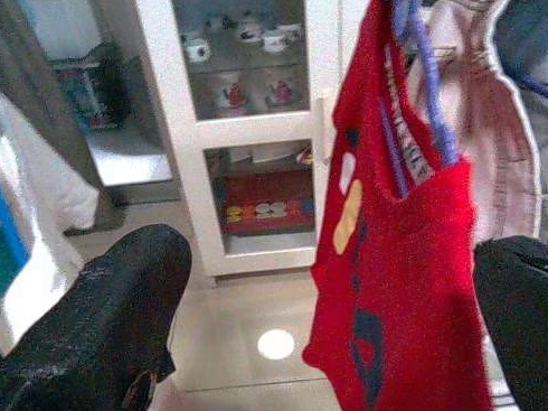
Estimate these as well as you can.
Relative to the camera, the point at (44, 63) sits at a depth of 1091mm.
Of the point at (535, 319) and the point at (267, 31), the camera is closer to the point at (535, 319).
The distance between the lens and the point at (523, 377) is 80mm.
